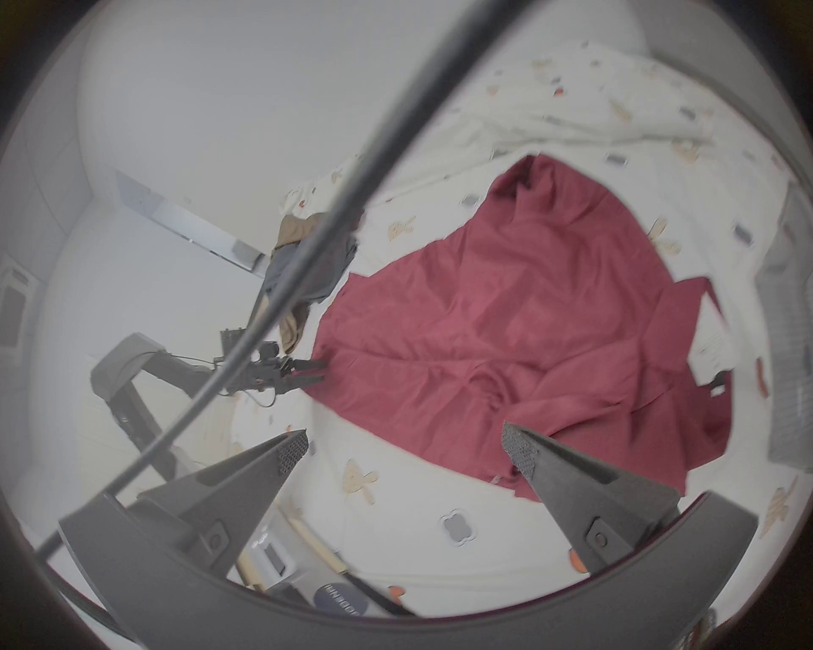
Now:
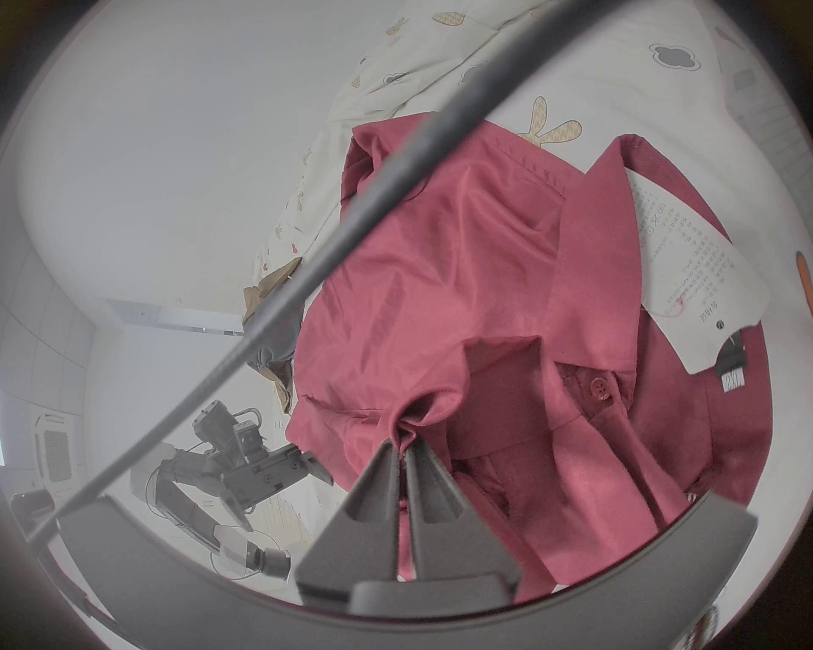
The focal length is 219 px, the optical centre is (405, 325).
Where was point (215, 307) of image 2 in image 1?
[223, 223]
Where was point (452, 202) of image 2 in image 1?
[589, 245]
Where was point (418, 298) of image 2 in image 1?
[548, 298]
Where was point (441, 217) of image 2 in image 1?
[581, 252]
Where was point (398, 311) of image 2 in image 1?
[523, 300]
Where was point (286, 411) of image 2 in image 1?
[288, 352]
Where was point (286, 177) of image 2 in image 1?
[366, 130]
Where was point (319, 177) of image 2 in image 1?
[429, 150]
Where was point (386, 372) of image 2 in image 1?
[505, 343]
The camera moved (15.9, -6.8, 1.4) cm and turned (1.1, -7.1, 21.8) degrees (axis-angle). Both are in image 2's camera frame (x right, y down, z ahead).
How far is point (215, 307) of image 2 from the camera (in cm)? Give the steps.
Same point in image 1: (223, 223)
Lens distortion: too large to triangulate
Depth by eye ≈ 160.3 cm
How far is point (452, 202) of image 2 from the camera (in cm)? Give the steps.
Same point in image 1: (589, 245)
Lens distortion: too large to triangulate
Depth by eye ≈ 17.3 cm
